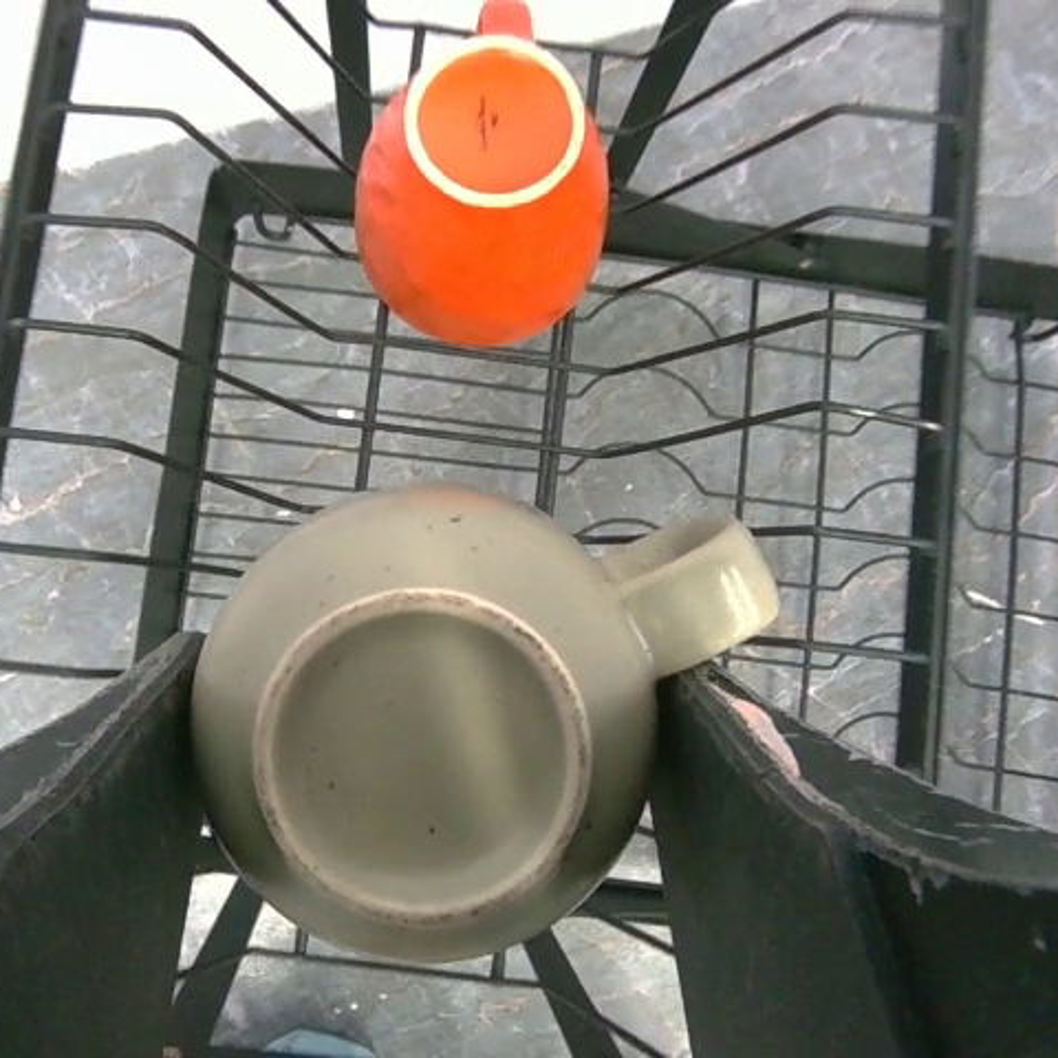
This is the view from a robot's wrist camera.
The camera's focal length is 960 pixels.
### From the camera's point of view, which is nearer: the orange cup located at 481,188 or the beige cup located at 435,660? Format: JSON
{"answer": "beige cup"}

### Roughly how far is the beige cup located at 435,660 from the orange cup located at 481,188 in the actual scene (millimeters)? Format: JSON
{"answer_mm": 123}

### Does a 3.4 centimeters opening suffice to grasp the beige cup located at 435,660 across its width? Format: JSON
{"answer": false}

